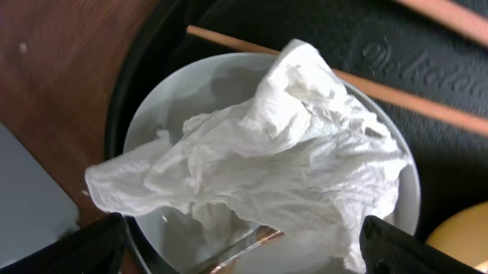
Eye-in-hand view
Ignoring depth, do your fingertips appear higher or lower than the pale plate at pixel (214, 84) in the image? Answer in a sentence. The fingertips are lower in the image.
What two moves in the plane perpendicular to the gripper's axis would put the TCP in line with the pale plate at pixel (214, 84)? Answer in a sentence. You'd move 1.6 cm left and 3.9 cm up.
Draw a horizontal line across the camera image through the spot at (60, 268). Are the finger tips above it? Yes.
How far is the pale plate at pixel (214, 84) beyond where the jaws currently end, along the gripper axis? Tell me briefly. The pale plate at pixel (214, 84): 7.1 cm.
